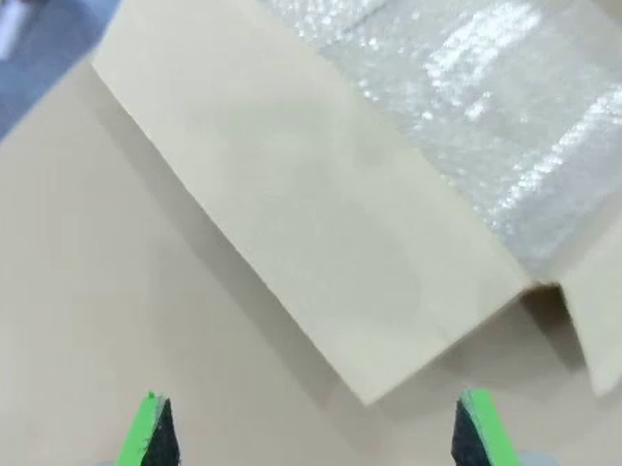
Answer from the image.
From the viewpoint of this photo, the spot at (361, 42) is 365mm away.
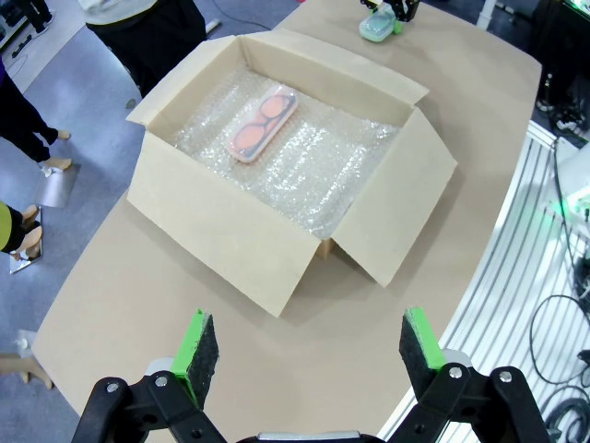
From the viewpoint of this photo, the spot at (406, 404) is 508mm away.
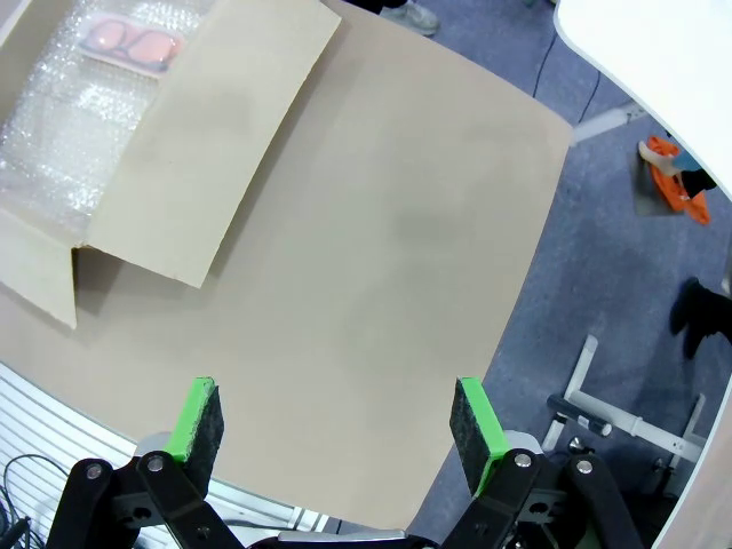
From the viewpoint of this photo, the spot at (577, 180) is 1535mm away.
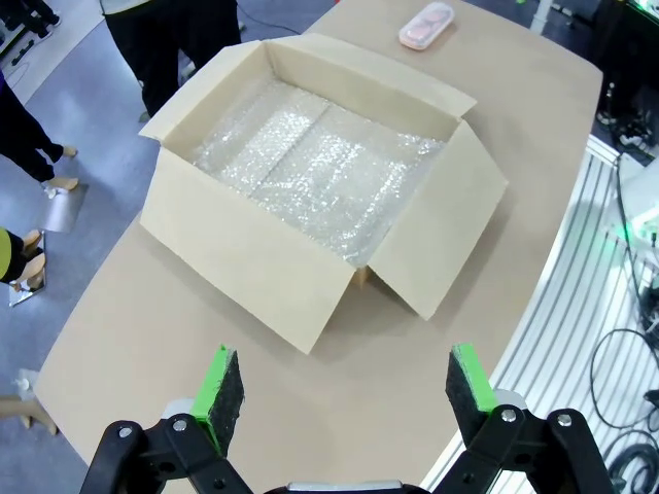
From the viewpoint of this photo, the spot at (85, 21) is 2283mm away.
